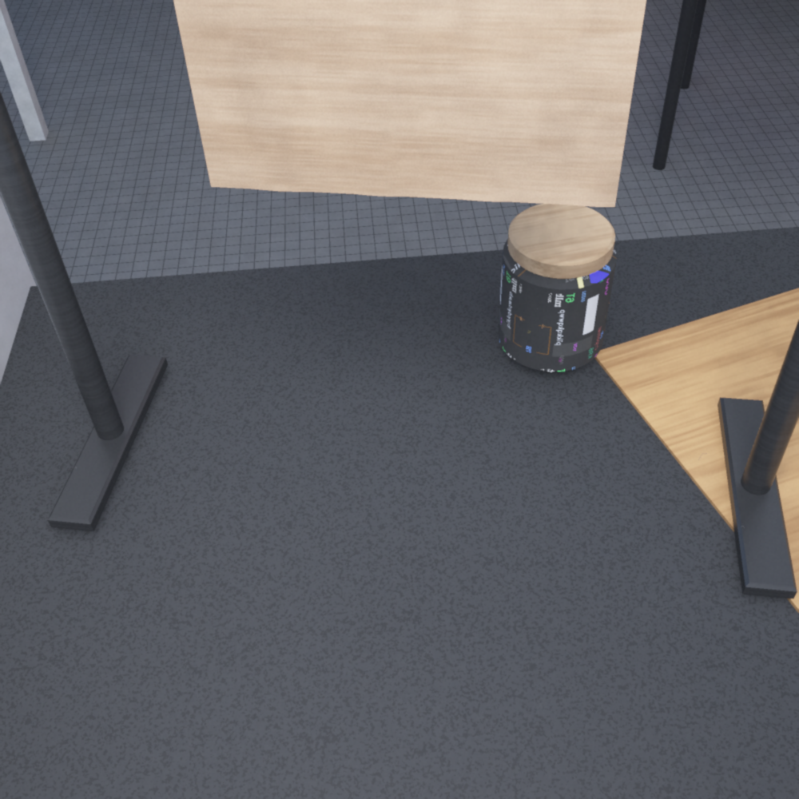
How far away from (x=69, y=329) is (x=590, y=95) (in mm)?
350

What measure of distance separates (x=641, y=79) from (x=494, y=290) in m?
1.802

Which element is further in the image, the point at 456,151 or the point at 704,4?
the point at 704,4

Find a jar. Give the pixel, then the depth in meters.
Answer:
(556, 286), 0.646 meters

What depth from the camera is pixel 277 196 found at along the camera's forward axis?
2048 mm

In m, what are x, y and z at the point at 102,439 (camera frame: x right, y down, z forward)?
(-0.210, 0.028, 0.662)

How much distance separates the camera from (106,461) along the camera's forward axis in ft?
2.127

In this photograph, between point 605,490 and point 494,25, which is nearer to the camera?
point 494,25

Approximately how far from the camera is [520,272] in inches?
25.83

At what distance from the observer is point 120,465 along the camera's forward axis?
653 millimetres

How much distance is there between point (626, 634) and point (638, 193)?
63.21 inches

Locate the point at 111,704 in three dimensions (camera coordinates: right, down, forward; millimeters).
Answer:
(-166, 176, 539)

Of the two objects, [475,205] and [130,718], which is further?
[475,205]

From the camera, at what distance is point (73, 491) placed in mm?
630

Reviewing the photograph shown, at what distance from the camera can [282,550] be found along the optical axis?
0.609 m

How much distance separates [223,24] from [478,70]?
11.7cm

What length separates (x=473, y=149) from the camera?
45.0cm

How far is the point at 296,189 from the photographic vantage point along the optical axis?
1.573 ft
